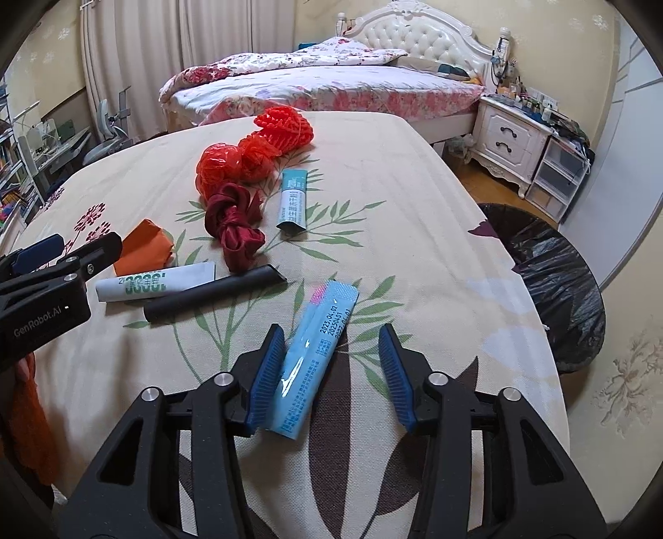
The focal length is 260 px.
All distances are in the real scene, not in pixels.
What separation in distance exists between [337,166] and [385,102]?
0.840 meters

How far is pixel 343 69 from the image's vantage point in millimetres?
1056

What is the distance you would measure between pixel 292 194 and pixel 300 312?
0.099m

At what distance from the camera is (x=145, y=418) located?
0.049 metres

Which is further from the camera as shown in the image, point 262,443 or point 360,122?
point 360,122

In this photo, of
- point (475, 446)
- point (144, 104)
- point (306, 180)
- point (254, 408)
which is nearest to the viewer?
point (254, 408)

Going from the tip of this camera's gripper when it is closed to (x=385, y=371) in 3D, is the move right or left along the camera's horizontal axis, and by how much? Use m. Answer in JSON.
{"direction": "right", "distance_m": 0.022}

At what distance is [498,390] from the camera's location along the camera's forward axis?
104mm

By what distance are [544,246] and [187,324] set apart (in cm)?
47.9

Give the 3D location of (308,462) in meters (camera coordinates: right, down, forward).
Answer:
(-0.010, 0.085, 0.087)

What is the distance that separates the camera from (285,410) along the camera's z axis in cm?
9.3

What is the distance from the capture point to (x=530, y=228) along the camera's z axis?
0.331 meters

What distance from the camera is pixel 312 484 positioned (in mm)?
81

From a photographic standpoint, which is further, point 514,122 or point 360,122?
point 514,122

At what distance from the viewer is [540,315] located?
0.283m

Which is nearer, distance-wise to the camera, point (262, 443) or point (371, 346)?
point (262, 443)

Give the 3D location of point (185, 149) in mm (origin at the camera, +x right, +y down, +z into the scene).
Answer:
(-218, -174, 301)

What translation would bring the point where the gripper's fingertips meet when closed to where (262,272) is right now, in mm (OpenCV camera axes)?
(-41, -34, 14)

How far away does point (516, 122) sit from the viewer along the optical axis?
3.733 feet

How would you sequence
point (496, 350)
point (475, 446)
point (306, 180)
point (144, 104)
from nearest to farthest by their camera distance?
point (475, 446) → point (496, 350) → point (306, 180) → point (144, 104)

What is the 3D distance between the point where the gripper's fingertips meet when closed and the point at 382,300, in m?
0.035

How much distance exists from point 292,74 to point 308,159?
0.973 meters

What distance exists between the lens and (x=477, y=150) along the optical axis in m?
1.482

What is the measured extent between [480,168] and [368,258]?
1948 mm

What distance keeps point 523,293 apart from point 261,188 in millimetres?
232

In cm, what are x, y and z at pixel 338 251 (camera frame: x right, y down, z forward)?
(0.4, -1.1, 16.6)

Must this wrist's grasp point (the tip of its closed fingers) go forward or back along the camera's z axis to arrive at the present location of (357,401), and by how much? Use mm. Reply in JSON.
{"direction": "back", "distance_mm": 22}
